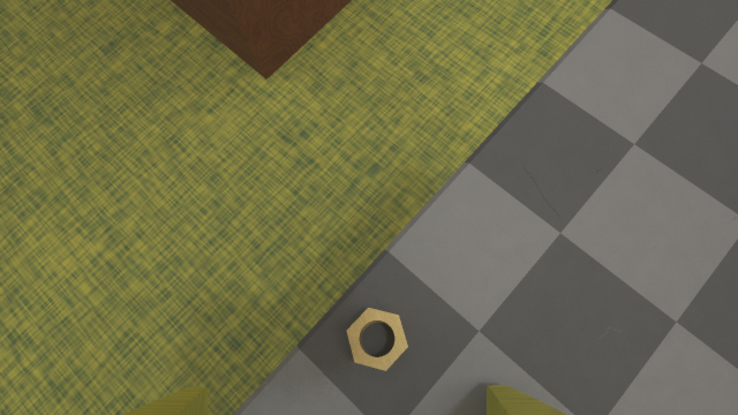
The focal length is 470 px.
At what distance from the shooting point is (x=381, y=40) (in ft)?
3.035

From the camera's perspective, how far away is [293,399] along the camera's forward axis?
14.0 centimetres

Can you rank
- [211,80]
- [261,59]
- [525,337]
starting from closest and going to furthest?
[525,337], [261,59], [211,80]

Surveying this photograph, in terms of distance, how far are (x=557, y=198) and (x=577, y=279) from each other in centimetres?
2.7

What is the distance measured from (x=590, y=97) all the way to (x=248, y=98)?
0.824 metres

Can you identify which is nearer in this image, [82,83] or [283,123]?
[283,123]

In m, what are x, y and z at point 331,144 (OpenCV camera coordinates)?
(-0.069, -0.116, 0.864)

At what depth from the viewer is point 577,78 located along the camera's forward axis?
0.166 metres

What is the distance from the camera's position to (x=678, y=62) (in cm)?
16.5

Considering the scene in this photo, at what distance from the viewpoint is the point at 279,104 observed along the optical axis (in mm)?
898

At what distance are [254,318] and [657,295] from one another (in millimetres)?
711

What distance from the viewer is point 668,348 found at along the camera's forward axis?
137 mm

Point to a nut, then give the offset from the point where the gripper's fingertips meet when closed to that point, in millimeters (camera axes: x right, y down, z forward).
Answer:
(356, 336), offset (3, -20, 2)

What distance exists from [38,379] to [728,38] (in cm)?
96.8

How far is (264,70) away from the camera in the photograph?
2.917ft

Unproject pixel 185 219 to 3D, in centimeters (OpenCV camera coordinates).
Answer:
(-33.0, 2.2, 83.9)

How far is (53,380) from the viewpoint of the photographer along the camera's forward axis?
0.769m
